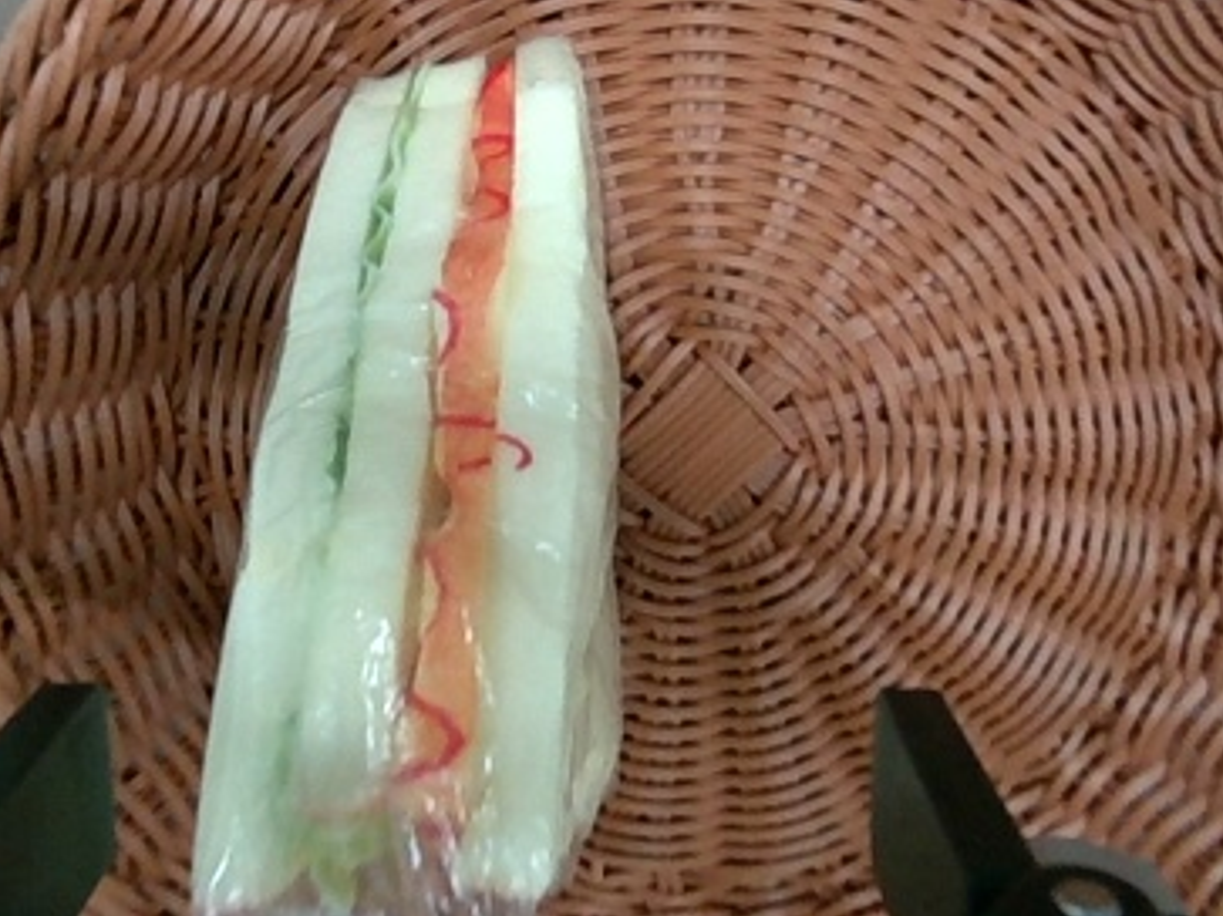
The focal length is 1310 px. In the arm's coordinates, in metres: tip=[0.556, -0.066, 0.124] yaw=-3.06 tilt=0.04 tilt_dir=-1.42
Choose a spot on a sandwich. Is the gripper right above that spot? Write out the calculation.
Sandwich: pixel (426, 543)
Spot straight below the gripper: (508, 668)
Gap right in the image ~ -0.012 m
Gap up in the image ~ 0.014 m
Image right, in the arm's axes = (cos(yaw), sin(yaw)) = (cos(-3.06), sin(-3.06)) = (-0.997, -0.082)
Image up, in the arm's axes = (-sin(yaw), cos(yaw)) = (0.082, -0.997)
Move = gap right * image right + gap up * image up = -0.012 * (-0.997, -0.082) + 0.014 * (0.082, -0.997) = (0.013, -0.013) m
Target = tip + move = (0.556, -0.066) + (0.013, -0.013) = (0.569, -0.079) m
Length of the move = sqrt(0.013**2 + (-0.013)**2) = 0.018 m
Lined up (within 0.02 m)? 0.018 < 0.02, so yes
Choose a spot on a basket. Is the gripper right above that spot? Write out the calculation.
Basket: pixel (1100, 308)
Spot straight below the gripper: (508, 668)
Gap right in the image ~ 0.115 m
Gap up in the image ~ 0.034 m
Image right, in the arm's axes = (cos(yaw), sin(yaw)) = (cos(-3.06), sin(-3.06)) = (-0.997, -0.082)
Image up, in the arm's axes = (-sin(yaw), cos(yaw)) = (0.082, -0.997)
Move = gap right * image right + gap up * image up = 0.115 * (-0.997, -0.082) + 0.034 * (0.082, -0.997) = (-0.112, -0.043) m
Target = tip + move = (0.556, -0.066) + (-0.112, -0.043) = (0.444, -0.109) m
Length of the move = sqrt((-0.112)**2 + (-0.043)**2) = 0.120 m
Lined up (within 0.02 m)? 0.120 >= 0.02, so no
